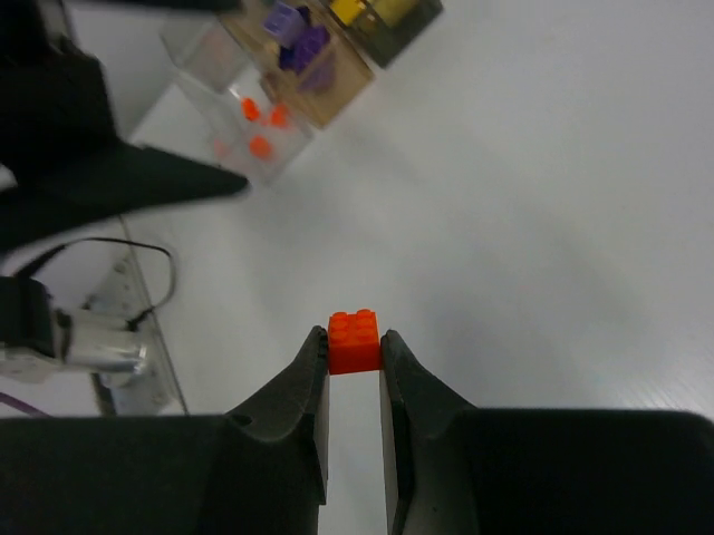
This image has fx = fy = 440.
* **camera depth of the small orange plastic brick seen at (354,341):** 12.6 centimetres
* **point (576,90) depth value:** 31.1 centimetres
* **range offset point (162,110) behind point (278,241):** 15.2 centimetres
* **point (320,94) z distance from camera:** 39.0 centimetres
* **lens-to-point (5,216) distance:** 16.4 centimetres
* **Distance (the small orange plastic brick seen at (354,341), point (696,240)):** 24.5 centimetres
